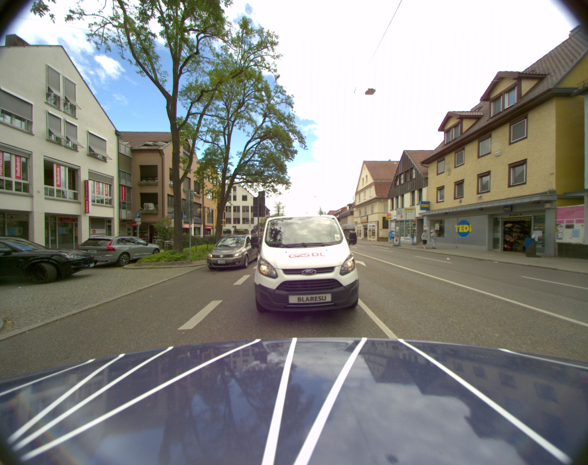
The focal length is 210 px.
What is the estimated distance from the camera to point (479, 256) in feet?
42.7

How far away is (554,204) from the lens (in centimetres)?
1091

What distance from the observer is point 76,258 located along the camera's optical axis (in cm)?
808

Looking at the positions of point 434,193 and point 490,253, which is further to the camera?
point 434,193

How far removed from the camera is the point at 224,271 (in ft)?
31.1

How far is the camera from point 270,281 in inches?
136

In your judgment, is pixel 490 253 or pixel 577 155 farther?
pixel 490 253

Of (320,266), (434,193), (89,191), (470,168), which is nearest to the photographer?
(320,266)

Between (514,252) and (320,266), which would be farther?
(514,252)

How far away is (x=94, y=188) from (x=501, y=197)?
3217 centimetres

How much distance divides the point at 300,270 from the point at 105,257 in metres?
12.1

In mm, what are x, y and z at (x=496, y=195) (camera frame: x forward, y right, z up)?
(14118, 13768, 2708)

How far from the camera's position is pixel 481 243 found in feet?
50.0

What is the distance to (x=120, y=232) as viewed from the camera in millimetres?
20846

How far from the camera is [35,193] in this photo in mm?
14153

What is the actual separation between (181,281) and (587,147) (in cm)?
1904

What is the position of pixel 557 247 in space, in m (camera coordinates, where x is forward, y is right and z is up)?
(10.75, 13.68, -0.65)

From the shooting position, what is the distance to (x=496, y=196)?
14131 millimetres

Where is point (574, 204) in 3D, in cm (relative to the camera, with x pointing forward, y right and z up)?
(1091, 1473, 159)

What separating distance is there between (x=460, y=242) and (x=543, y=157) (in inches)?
297

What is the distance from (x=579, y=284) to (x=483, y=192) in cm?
1131

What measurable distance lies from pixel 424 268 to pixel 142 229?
1509 inches

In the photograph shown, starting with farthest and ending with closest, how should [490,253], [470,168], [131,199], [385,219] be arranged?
[385,219]
[131,199]
[470,168]
[490,253]
